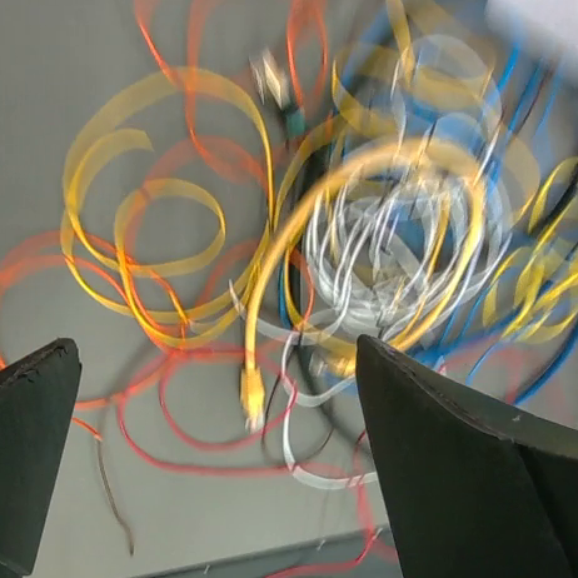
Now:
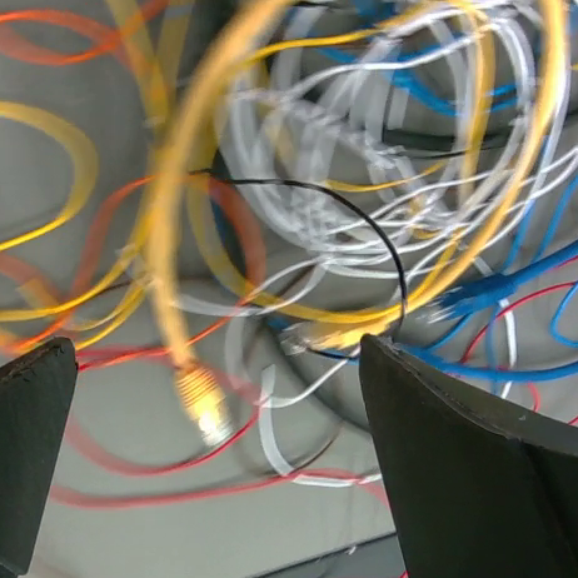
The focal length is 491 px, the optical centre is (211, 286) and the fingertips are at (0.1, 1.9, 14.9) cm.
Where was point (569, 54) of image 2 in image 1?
[485, 217]
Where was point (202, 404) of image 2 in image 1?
[254, 397]
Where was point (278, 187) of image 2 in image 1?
[328, 264]
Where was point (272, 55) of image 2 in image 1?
[335, 197]
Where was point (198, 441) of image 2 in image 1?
[241, 427]
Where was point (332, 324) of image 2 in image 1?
[340, 355]
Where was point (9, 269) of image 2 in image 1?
[162, 284]
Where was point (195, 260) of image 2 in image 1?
[272, 298]
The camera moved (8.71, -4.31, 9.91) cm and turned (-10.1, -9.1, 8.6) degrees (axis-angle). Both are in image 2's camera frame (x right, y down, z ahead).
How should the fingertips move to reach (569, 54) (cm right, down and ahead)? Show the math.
In image 1: (485, 217)
Lens distortion: too large to triangulate
Estimated depth ≈ 19.8 cm
Right of the camera ≈ 14.7 cm
Down from the camera ≈ -9.5 cm
Offset = (right, down, depth) − fingertips = (14.7, -9.5, 19.8) − (0.1, 1.9, 14.9) = (14.6, -11.4, 4.9) cm
Between the fingers? no
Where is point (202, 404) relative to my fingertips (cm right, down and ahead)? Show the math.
In image 1: (254, 397)
Lens distortion: small
With the camera's turn undone = (254, 397) rotated by (10.1, 9.1, -8.6) degrees = (342, 297)
Parallax in x = 342 − 202 = 140 px
Pixels from centre = 342 − 211 = 131 px
Depth = (focal length × move right − pixels from centre × move ahead) / parallax = (491 × 8.71 − 131 × 9.91) / 140 = (4276.61 − 1298.21) / 140 = 2978.4 / 140 = 21.3 cm
Right of the camera = (x − centre x) × depth / focal length = (202 − 211) × 21.3 / 491 = -0.4 cm
Down from the camera = (y − centre y) × depth / focal length = (404 − 286) × 21.3 / 491 = 5.1 cm
Offset = (right, down, depth) − fingertips = (-0.4, 5.1, 21.3) − (0.1, 1.9, 14.9) = (-0.5, 3.2, 6.4) cm
Between the fingers? no
